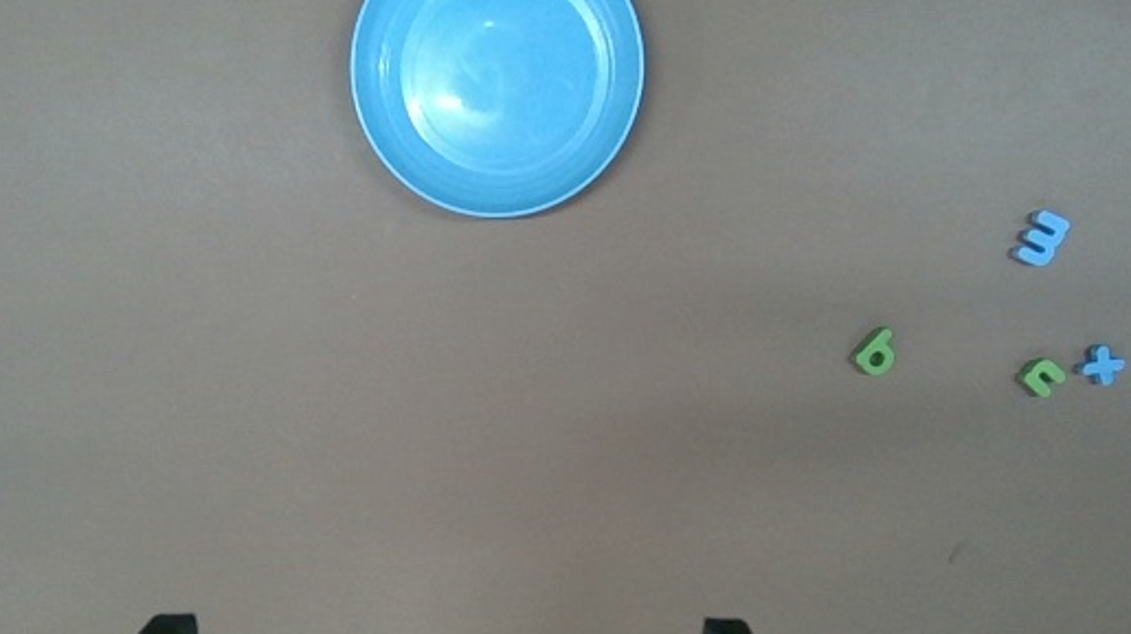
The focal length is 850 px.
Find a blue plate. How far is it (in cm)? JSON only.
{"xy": [497, 66], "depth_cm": 59.5}
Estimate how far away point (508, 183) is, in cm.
60.3
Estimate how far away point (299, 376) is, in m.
0.644
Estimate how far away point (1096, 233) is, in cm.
60.8
